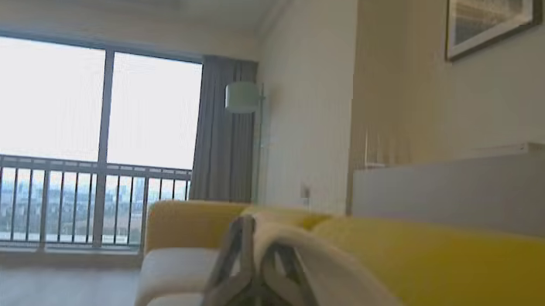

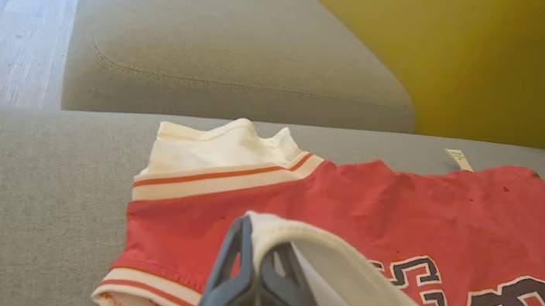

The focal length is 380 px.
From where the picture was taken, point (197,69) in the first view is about 11.5 feet away.
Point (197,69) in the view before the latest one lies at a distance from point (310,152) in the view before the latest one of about 5.7 feet.
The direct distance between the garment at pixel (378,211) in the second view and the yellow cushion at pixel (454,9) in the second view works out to 1.8 feet.
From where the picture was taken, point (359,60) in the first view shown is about 6.2 feet away.
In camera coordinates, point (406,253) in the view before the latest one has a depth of 3.1 feet.
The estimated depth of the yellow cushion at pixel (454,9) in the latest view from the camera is 2.2 feet.
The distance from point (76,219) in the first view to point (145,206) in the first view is 1.9 feet.
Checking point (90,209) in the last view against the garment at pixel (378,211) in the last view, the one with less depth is point (90,209) in the last view.
